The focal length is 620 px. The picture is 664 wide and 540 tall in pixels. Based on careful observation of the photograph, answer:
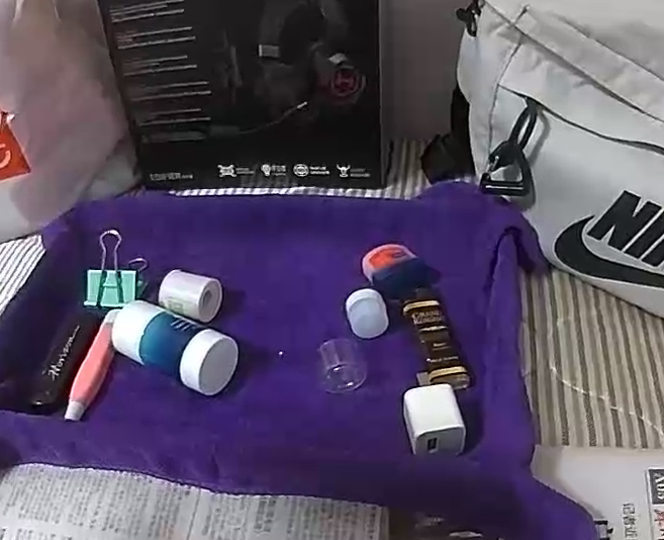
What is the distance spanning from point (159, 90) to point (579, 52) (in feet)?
1.02

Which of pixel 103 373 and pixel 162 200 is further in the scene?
pixel 162 200

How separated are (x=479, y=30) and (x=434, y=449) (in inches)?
10.40

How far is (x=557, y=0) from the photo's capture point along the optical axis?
0.34 m

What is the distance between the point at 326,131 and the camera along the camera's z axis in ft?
1.59

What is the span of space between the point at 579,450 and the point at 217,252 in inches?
11.23

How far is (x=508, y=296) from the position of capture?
14.12 inches

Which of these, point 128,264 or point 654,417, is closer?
point 654,417

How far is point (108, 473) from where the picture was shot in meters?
0.33

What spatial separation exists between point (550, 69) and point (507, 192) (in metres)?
0.09

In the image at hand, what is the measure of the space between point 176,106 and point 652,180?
0.35 m

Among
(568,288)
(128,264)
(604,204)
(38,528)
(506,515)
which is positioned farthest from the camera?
(128,264)

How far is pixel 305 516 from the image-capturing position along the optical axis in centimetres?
29.7

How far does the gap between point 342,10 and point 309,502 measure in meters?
0.33

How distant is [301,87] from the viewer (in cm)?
46.1

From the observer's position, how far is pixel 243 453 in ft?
0.95

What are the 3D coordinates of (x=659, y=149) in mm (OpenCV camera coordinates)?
(190, -82, 333)

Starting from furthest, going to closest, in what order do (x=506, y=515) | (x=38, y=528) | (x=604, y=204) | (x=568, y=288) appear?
(x=568, y=288) → (x=604, y=204) → (x=38, y=528) → (x=506, y=515)

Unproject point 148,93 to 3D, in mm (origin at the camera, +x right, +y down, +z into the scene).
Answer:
(-148, -148, 479)

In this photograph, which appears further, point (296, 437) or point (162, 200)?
point (162, 200)

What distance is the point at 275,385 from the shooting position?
0.36 metres

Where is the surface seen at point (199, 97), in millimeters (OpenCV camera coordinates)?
(-105, -140, 477)

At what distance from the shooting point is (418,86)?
544 millimetres
